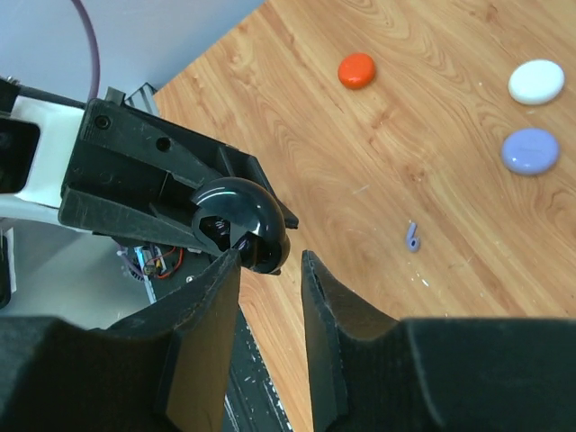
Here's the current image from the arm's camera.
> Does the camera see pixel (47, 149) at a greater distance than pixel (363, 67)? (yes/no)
no
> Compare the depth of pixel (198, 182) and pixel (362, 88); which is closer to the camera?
pixel (198, 182)
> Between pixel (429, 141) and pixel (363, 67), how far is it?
5.3 inches
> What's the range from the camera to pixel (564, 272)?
13.0 inches
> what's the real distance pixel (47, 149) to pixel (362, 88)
15.4 inches
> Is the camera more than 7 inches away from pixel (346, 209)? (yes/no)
yes
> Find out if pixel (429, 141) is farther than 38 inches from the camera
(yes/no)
no
